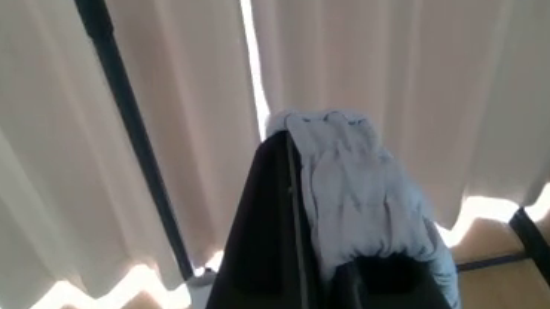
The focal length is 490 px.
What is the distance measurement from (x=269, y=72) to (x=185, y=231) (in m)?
0.428

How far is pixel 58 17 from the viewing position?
620 mm

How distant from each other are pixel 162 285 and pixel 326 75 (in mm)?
623

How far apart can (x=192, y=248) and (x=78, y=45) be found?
542 mm

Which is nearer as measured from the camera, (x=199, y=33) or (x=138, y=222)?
(x=199, y=33)

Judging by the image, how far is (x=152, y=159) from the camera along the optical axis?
585 millimetres

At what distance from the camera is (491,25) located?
2.470ft

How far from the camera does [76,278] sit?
1.030 metres

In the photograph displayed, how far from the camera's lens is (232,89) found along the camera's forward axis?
0.753 m

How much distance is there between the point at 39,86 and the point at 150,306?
581mm

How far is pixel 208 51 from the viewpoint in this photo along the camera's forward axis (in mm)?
711

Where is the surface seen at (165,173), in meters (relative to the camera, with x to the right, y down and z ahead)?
(-0.199, 0.032, 0.875)

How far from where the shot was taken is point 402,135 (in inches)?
35.60

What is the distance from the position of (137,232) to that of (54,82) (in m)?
0.385

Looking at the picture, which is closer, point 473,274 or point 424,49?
point 424,49

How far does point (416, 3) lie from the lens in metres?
0.724

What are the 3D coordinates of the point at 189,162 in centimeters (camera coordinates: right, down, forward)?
(-16.0, 1.3, 90.0)

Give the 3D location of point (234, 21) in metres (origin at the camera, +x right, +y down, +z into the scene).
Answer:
(-0.057, -0.183, 0.665)

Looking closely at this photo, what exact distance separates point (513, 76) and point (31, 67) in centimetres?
78.5

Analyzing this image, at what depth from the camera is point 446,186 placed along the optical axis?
40.46 inches

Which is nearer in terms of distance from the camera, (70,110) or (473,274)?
(70,110)
